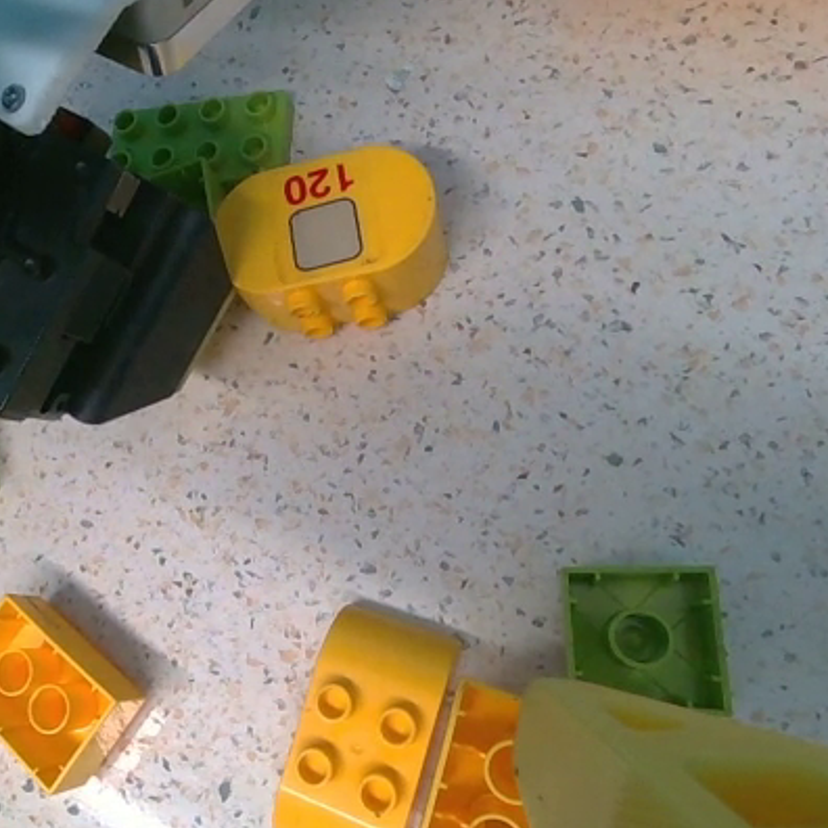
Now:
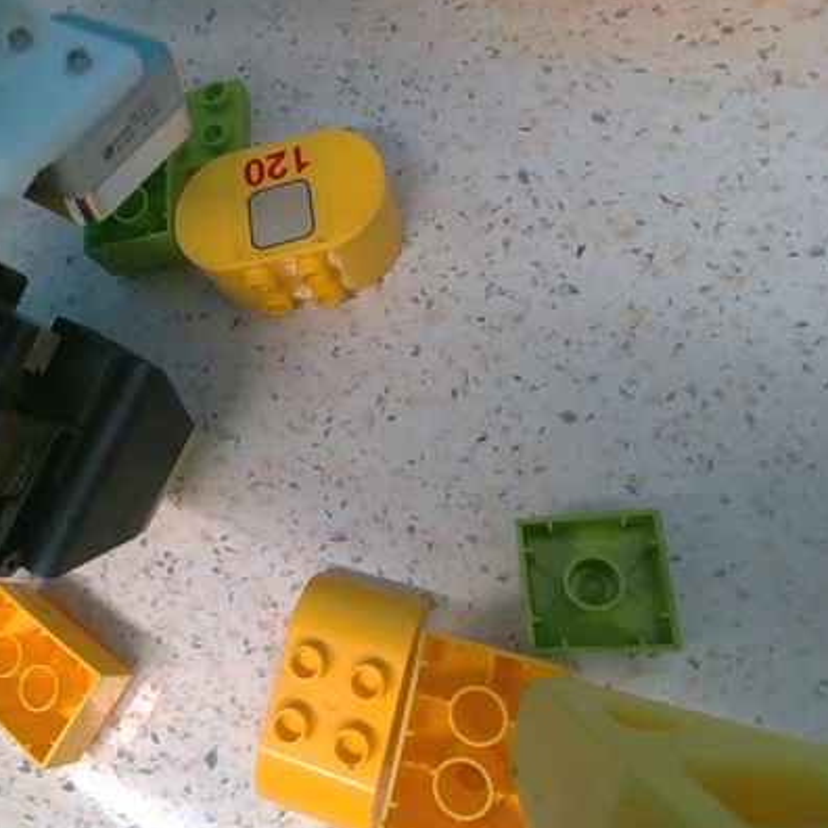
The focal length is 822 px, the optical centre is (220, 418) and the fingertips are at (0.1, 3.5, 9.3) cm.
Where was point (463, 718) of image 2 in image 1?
[498, 772]
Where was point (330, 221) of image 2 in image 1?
[378, 242]
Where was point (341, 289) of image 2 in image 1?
[385, 313]
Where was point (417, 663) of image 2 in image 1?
[453, 712]
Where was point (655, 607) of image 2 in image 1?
[704, 669]
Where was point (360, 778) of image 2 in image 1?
[386, 826]
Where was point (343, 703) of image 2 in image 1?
[371, 747]
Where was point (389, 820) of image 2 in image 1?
out of view
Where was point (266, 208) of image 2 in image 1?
[309, 227]
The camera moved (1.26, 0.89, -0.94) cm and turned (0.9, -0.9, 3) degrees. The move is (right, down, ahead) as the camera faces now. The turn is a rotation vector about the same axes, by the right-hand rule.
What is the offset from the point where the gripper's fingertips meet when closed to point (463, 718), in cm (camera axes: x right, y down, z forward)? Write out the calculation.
Same point in image 1: (498, 772)
Lens distortion: small
With the camera's turn undone = (498, 772) rotated by (-0.9, 0.9, -3) degrees = (533, 774)
Parallax in x = 533 − 463 = 70 px
Pixels from centre = 533 − 220 = 313 px
Depth = (focal length × move right − pixels from centre × move ahead) / parallax = (822 × 1.26 − 313 × (-0.94)) / 70 = (1035.72 − (-294.22)) / 70 = 1329.94 / 70 = 19.0 cm
Right of the camera = (x − centre x) × depth / focal length = (463 − 220) × 19.0 / 822 = 5.6 cm
Down from the camera = (y − centre y) × depth / focal length = (718 − 418) × 19.0 / 822 = 6.9 cm
Offset = (right, down, depth) − fingertips = (5.6, 6.9, 19.0) − (0.1, 3.5, 9.3) = (5.5, 3.4, 9.7) cm
Would closing now pinch that exact spot? no
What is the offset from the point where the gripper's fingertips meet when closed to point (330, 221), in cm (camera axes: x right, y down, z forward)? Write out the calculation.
Same point in image 1: (378, 242)
Lens distortion: small
With the camera's turn undone = (378, 242) rotated by (-0.9, 0.9, -3) degrees = (382, 247)
Parallax in x = 382 − 330 = 52 px
Pixels from centre = 382 − 220 = 162 px
Depth = (focal length × move right − pixels from centre × move ahead) / parallax = (822 × 1.26 − 162 × (-0.94)) / 52 = (1035.72 − (-152.28)) / 52 = 1188 / 52 = 22.8 cm
Right of the camera = (x − centre x) × depth / focal length = (330 − 220) × 22.8 / 822 = 3.1 cm
Down from the camera = (y − centre y) × depth / focal length = (221 − 418) × 22.8 / 822 = -5.5 cm
Offset = (right, down, depth) − fingertips = (3.1, -5.5, 22.8) − (0.1, 3.5, 9.3) = (3.0, -9.0, 13.5) cm
Would closing now pinch that exact spot? no
